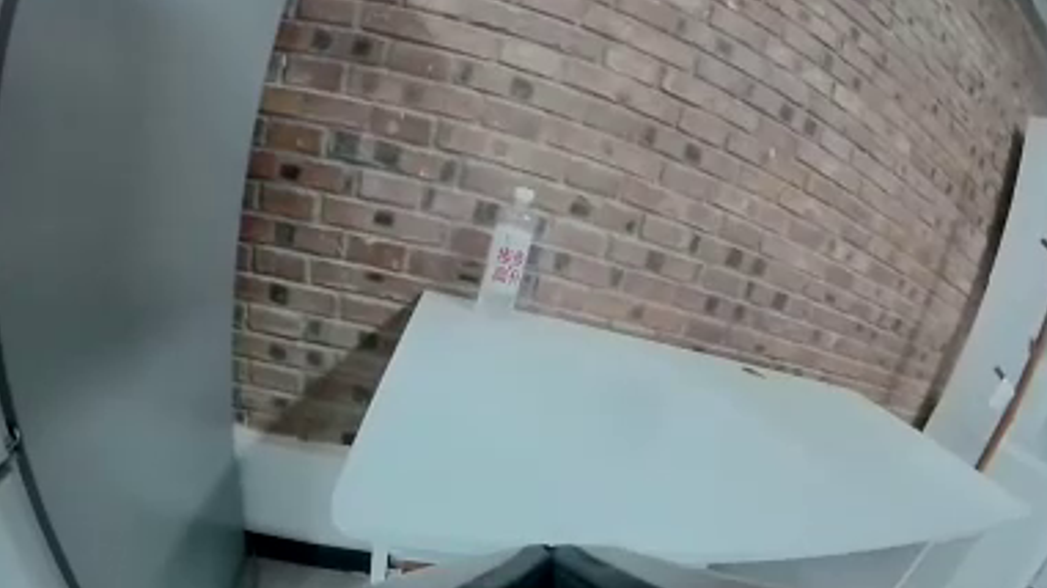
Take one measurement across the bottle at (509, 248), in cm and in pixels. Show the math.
Real span ≈ 20.7 cm
Endpoints: (493, 310), (526, 188)
Apparent span = √((526 - 493)² + (310 - 188)²) = 126 px
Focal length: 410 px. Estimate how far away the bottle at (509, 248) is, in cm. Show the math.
Distance = focal length · real span / apparent span = 410 · 20.7 / 126 = 67.4 cm
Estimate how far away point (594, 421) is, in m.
0.454
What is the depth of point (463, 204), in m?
0.714
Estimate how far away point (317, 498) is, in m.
0.834
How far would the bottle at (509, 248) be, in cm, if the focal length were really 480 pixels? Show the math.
Distance = focal length · real span / apparent span = 480 · 20.7 / 126 = 78.9 cm
